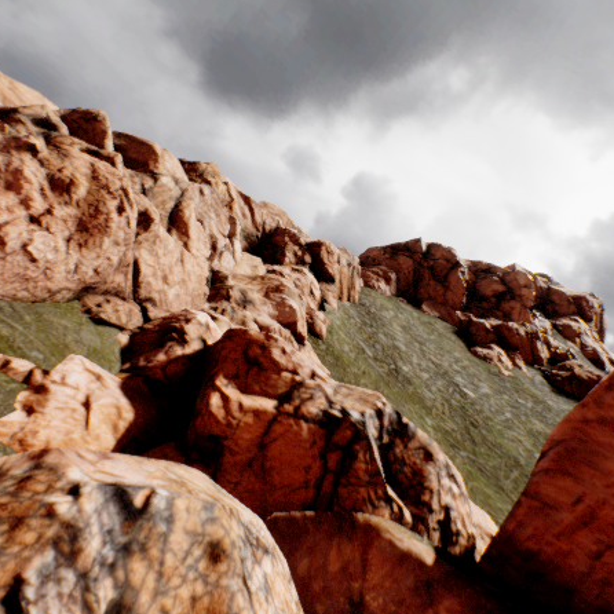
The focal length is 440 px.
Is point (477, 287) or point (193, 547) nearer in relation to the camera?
point (193, 547)

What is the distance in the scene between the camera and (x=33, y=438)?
1201 cm

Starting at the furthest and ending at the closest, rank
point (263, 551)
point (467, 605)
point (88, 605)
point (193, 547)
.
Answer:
point (467, 605) > point (263, 551) > point (193, 547) > point (88, 605)

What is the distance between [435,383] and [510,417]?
26.1 ft

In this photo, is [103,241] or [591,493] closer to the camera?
[591,493]

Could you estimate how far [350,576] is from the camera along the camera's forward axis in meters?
11.1

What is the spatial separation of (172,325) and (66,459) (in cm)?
1127

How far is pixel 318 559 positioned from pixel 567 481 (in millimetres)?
8800

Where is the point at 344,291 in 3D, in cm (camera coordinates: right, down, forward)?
(425, -194, 4838)

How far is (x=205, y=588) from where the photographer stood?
7.03 m

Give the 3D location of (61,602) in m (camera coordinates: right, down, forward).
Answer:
(-2.80, 3.34, 5.57)

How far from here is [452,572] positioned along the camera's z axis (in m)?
10.7

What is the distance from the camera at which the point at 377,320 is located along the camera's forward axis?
48980 millimetres

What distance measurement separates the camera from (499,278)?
244ft

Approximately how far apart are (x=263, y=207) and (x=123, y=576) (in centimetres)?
4391

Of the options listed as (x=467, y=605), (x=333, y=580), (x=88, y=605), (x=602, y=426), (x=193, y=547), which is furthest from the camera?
(x=602, y=426)

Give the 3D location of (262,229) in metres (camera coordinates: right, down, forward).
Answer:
(-4.58, -8.28, 45.49)

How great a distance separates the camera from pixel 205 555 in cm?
730

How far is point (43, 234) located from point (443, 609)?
52.1 ft

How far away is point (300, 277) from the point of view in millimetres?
40727

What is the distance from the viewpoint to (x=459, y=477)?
56.3 ft

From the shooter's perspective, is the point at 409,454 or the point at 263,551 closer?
the point at 263,551

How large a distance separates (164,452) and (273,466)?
329 centimetres
